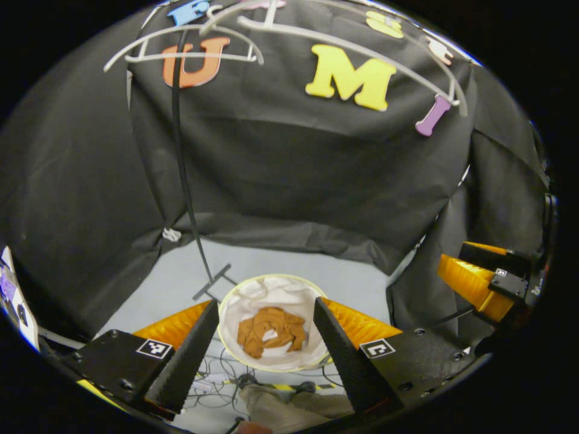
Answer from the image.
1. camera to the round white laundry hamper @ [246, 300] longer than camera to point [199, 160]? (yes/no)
no
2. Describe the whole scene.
A gripper with black and orange fingers is held above a round, white-lined container with brown fabric inside. Behind it are a pale grey surface and black curtains, with white hangers and colourful letters near the top. Part of a person and some cables can be seen at the bottom.
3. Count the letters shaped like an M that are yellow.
There is one yellow letter M.
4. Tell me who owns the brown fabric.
Can't tell from the photo.
